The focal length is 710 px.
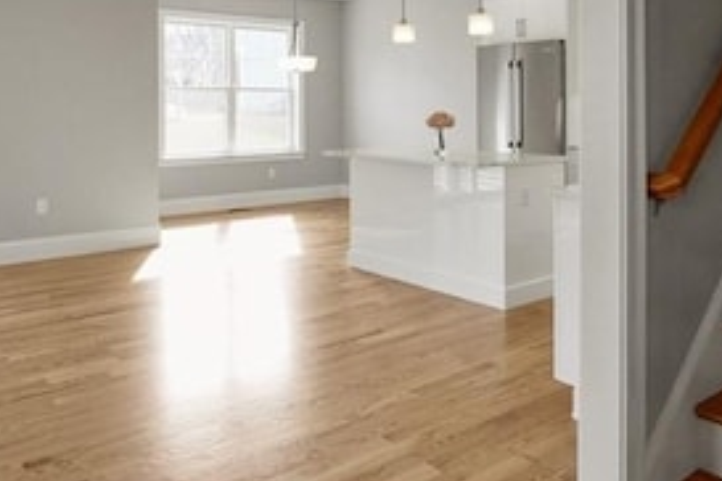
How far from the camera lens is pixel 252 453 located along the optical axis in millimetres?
2811

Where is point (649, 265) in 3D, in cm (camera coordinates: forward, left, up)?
(199, -79, -5)

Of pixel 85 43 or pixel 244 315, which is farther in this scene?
pixel 85 43

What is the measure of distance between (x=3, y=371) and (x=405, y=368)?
1952 millimetres

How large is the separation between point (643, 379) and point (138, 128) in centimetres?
535

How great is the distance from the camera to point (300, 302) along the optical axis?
4.72m

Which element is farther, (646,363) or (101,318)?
(101,318)

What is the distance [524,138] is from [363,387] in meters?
4.64

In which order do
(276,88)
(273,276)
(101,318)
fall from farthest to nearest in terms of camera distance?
(276,88)
(273,276)
(101,318)

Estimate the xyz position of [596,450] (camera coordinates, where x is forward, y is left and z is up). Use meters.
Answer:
(2.06, -0.64, -0.55)

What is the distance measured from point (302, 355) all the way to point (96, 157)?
3.38 meters

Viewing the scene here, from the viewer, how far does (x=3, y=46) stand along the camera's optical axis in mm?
5501

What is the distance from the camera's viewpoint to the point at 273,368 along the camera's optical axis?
3.62m

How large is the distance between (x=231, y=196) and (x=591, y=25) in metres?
7.23

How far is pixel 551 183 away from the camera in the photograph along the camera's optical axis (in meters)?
4.68

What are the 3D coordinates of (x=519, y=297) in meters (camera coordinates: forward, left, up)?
(4.62, -1.01, -0.32)

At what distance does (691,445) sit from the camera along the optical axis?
7.23ft

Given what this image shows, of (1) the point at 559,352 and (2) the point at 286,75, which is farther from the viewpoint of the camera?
(2) the point at 286,75

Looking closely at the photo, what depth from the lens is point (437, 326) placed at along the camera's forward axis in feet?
13.9

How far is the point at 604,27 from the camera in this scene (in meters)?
1.85

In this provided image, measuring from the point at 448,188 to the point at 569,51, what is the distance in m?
2.80

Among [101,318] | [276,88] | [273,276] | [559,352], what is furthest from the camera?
[276,88]

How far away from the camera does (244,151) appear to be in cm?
889
